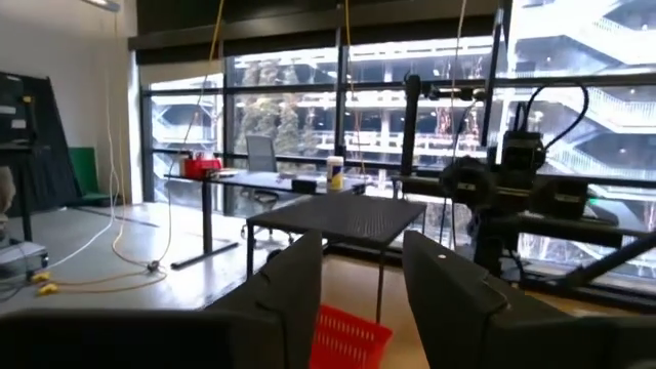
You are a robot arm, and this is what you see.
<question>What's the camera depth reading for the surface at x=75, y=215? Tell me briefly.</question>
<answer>It's about 13.4 feet away.</answer>
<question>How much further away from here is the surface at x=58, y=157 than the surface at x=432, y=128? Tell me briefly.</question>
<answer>Around 4.5 feet, I think.</answer>
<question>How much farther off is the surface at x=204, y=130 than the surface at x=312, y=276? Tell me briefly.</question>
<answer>Looks like 14.0 feet.</answer>
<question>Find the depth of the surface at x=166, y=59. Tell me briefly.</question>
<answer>Roughly 14.3 feet.</answer>
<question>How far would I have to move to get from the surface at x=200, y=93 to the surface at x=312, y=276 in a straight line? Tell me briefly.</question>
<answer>Close to 15.4 feet.</answer>
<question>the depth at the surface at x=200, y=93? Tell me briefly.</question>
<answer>Looks like 14.1 feet.</answer>
